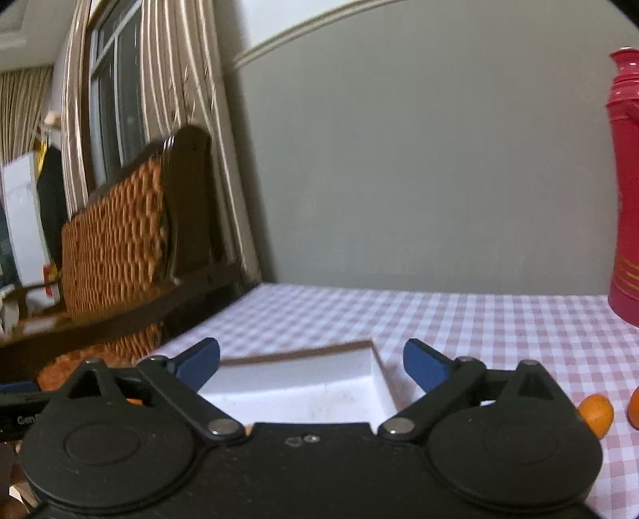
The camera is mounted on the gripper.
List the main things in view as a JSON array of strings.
["gripper", "checked cloth", "shallow white box", "round orange fruit", "red vase-like object", "wooden chair with woven back", "curtain", "window", "wall"]
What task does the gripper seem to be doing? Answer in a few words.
Possibly moving small orange fruit
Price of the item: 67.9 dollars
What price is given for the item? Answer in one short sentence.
The price given is 67.9 dollars.
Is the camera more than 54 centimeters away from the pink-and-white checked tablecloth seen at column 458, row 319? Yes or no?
no
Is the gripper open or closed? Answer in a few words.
It is open.
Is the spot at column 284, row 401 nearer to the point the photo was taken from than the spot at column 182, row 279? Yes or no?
yes
